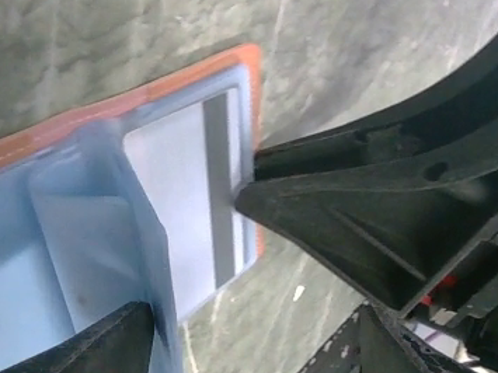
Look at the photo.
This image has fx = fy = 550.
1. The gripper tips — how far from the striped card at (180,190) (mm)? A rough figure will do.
70
